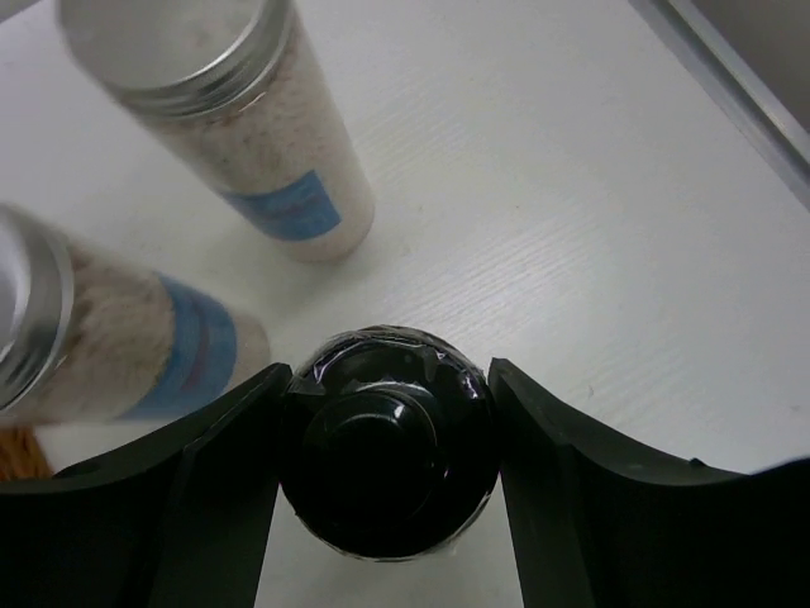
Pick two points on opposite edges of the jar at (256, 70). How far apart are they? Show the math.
Real size ≈ 5.0 cm
Edges: (178, 156), (300, 24)
Size in the image = √((300 - 178)² + (156 - 24)²) = 180 px
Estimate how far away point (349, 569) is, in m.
0.229
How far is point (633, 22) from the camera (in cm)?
27.1
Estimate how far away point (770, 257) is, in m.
0.238
